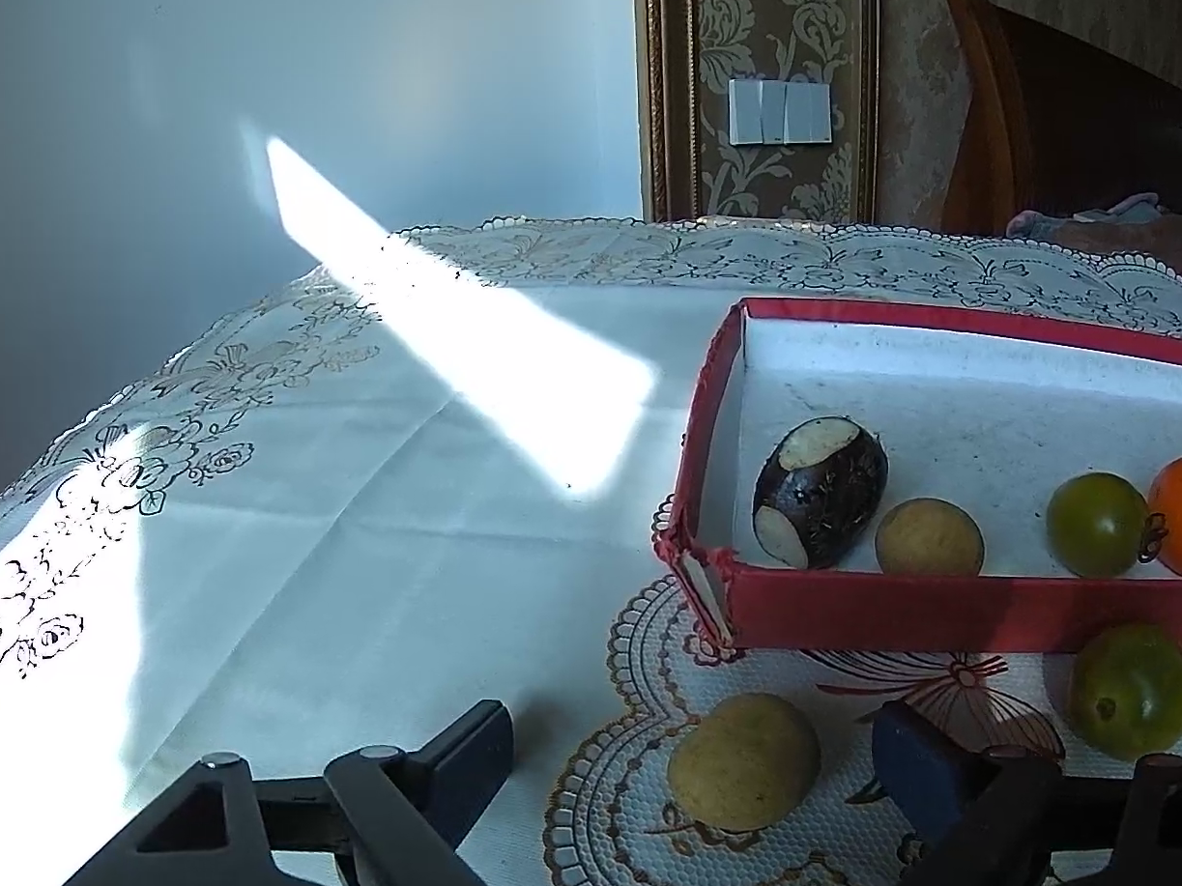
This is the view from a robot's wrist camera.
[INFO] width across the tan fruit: 1.2 inches
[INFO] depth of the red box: 6.4 inches
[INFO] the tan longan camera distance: 7.3 inches
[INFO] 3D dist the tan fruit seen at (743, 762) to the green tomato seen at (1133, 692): 3.6 inches
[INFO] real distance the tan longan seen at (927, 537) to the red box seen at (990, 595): 1.2 inches
